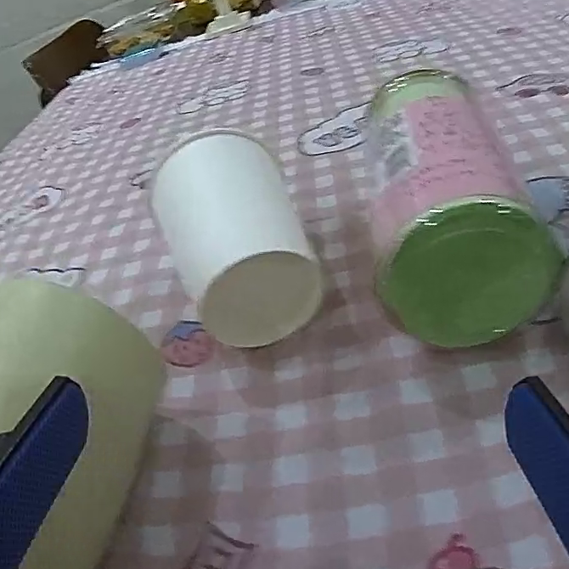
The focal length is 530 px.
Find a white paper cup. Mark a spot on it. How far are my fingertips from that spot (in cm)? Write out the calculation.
Where the fingertips would meet: at (298, 380), depth ~ 12.9 cm
White paper cup: at (243, 254), depth ~ 19.3 cm
Ahead = object depth - fingertip depth = 19.3 - 12.9 = 6.4 cm
Right of the fingertips ~ -2.0 cm
Down from the fingertips ~ -3.0 cm
Distance = sqrt(ahead**2 + right**2 + down**2) = sqrt(6.4**2 + (-2.0)**2 + (-3.0)**2) = 7.3 cm
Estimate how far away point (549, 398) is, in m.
0.096
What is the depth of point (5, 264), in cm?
35.1
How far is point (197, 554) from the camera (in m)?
0.150
